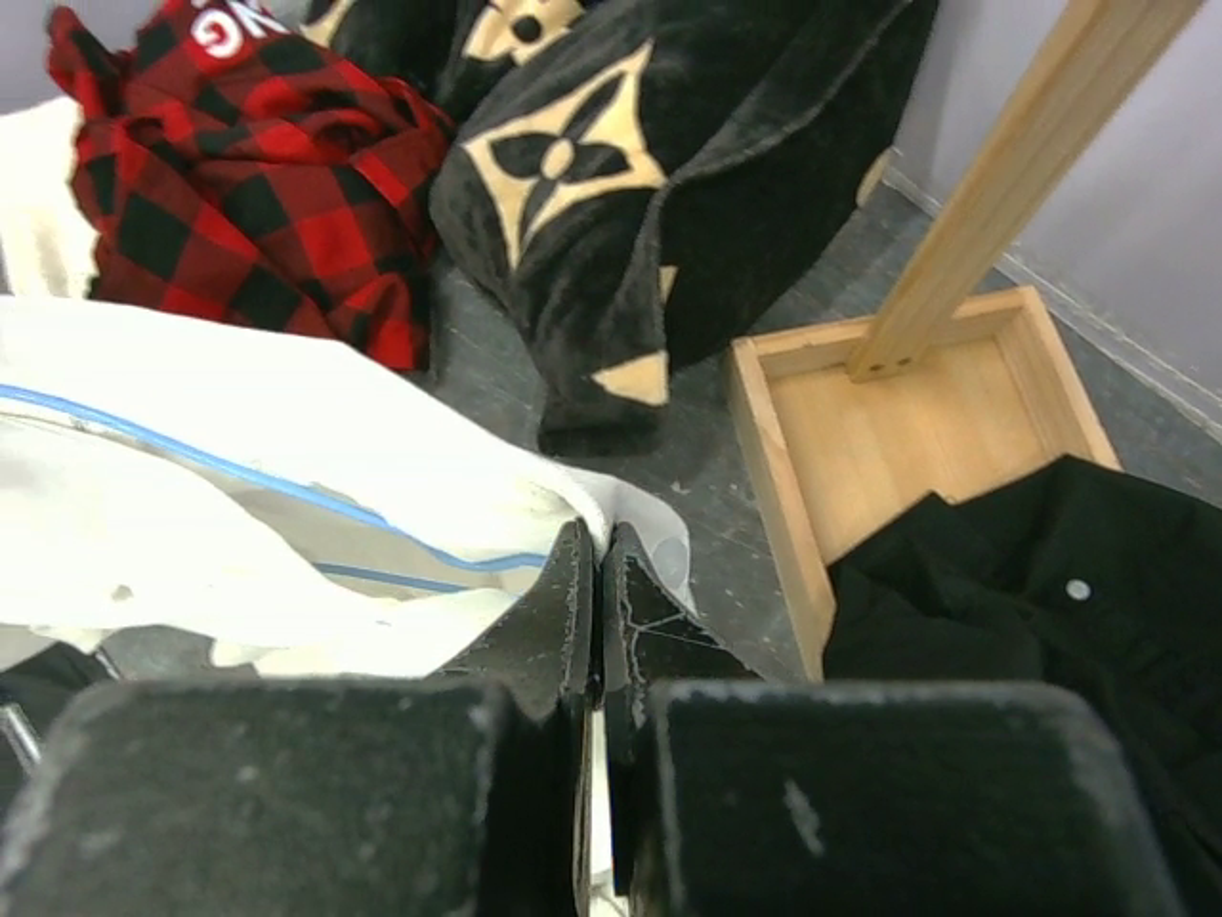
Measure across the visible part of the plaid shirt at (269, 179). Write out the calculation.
Physical size ≈ 23.3 cm
Opposite edges: (78, 160), (424, 195)
Apparent size = √((424 - 78)² + (195 - 160)²) = 348 px
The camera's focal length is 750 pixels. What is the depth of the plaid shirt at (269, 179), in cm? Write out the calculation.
Distance from the camera = focal length · physical size / apparent size = 750 · 23.3 / 348 = 50.2 cm
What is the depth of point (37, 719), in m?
0.486
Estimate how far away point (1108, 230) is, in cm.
53.3
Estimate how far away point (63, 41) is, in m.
0.539
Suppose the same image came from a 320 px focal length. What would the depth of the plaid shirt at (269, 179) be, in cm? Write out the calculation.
Distance from the camera = focal length · physical size / apparent size = 320 · 23.3 / 348 = 21.4 cm
